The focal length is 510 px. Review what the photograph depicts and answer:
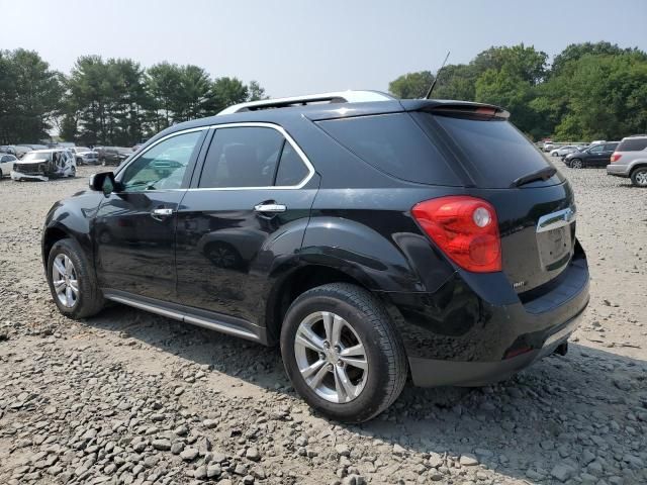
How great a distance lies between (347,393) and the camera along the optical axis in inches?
111

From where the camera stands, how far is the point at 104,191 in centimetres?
420

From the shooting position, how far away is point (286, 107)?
3.39 metres

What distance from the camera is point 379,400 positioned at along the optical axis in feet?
8.81

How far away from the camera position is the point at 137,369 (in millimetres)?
3676

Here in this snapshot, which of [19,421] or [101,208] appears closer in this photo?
[19,421]

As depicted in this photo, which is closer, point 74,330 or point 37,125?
point 74,330

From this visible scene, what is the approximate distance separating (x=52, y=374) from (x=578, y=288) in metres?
3.52

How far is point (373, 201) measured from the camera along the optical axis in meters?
2.69

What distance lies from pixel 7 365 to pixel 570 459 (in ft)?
12.4

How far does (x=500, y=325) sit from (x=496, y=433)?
764 millimetres

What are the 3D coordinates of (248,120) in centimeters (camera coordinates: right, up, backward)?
(-51, 83, -348)

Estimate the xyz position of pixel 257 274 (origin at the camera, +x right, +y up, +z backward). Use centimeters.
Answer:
(-40, -19, -313)

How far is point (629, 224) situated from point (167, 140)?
928 cm

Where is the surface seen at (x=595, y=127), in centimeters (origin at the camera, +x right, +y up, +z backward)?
(3619, 1524, -6806)

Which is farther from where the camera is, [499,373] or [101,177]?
[101,177]

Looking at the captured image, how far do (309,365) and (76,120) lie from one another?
7798 cm

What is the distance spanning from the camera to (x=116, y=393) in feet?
10.8

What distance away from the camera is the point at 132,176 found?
420cm

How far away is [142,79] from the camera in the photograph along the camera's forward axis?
73.1 metres

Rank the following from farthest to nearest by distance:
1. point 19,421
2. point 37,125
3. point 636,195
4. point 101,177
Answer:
point 37,125 → point 636,195 → point 101,177 → point 19,421

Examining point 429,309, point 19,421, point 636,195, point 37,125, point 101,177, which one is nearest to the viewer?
point 429,309

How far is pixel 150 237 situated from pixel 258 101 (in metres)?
1.29
